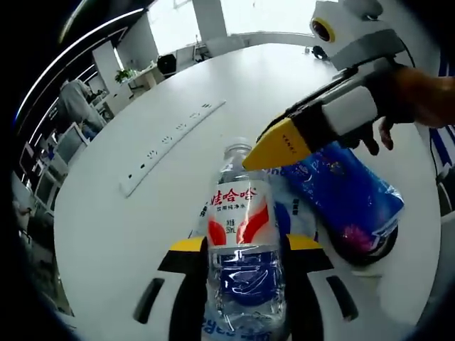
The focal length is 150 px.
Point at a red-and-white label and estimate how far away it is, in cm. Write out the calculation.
Position in the image: (240, 205)
Edge pixels: (209, 215), (273, 212)
Size in the image = sqrt((273 - 209)^2 + (215 - 212)^2) = 64 px
Real size ≈ 4.6 cm
Depth = focal length * real size / size in the image = 150 * 4.6 / 64 = 10.8 cm
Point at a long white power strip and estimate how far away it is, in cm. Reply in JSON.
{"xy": [130, 180], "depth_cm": 22.2}
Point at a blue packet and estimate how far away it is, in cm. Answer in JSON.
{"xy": [359, 206], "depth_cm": 11.0}
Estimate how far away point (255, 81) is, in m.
0.383
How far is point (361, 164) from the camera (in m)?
0.119
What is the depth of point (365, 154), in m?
0.184
